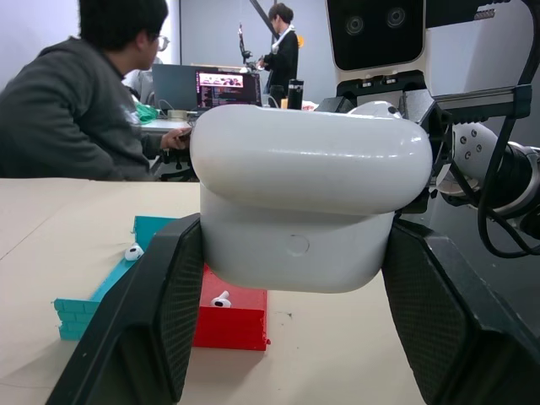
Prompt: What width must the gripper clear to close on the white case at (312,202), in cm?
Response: Roughly 4.9 cm.

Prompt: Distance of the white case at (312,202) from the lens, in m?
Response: It's 0.077 m away.

